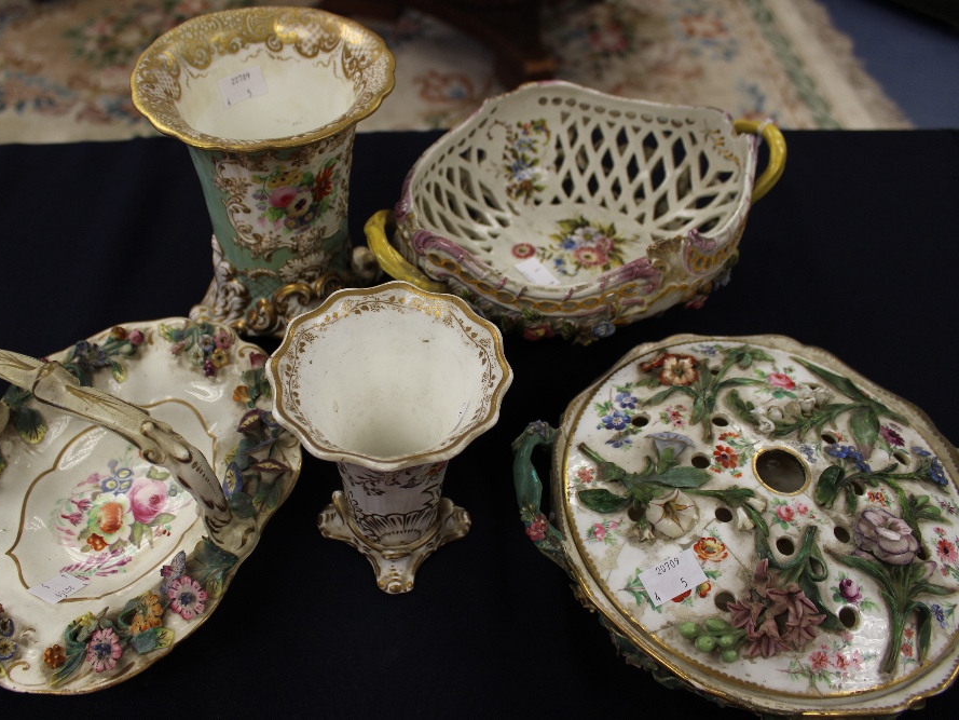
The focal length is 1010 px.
(1) Is the encrusted floral dish at (577, 207) or the porcelain footed base at (278, 302) the larger object?
A. the porcelain footed base
B. the encrusted floral dish
Solution: B. the encrusted floral dish
(2) Which is nearer to us in this shot, the encrusted floral dish at (577, 207) or the porcelain twig handle at (95, 412)?
A. the porcelain twig handle
B. the encrusted floral dish
Solution: A. the porcelain twig handle
(3) Tell me which of the porcelain footed base at (278, 302) and the green applied handle at (535, 493) is more distant from the lens.
A. the green applied handle
B. the porcelain footed base
Solution: B. the porcelain footed base
(4) How far is the encrusted floral dish at (577, 207) from the green applied handle at (535, 493)?
A. 0.398 m
B. 0.273 m
Solution: B. 0.273 m
